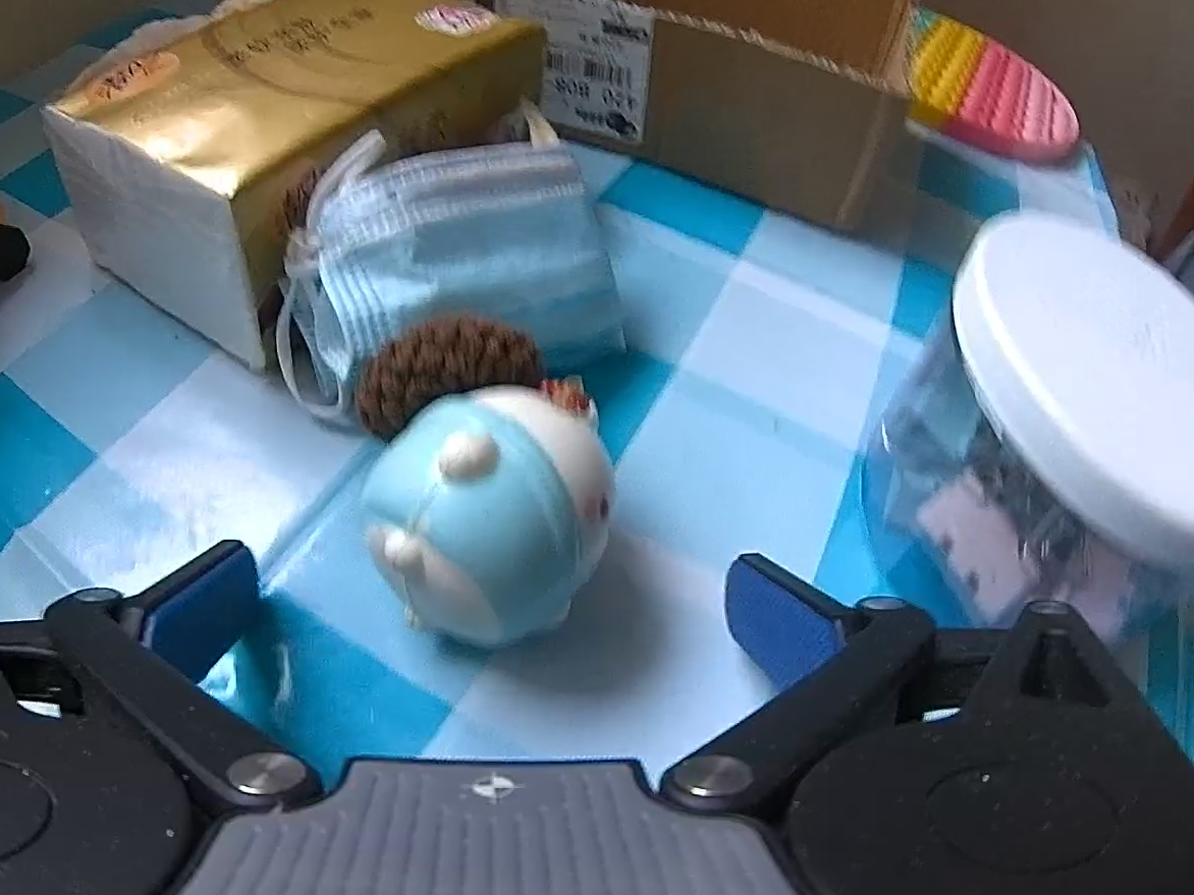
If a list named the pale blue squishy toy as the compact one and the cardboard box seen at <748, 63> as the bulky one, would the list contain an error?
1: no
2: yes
1
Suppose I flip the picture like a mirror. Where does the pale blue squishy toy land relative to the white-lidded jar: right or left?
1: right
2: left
1
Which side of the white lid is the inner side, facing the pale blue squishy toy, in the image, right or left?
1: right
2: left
2
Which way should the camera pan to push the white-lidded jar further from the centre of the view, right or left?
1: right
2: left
2
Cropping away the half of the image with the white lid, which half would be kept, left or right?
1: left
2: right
1
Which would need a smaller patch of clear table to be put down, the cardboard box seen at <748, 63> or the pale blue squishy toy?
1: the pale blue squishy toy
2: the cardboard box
1
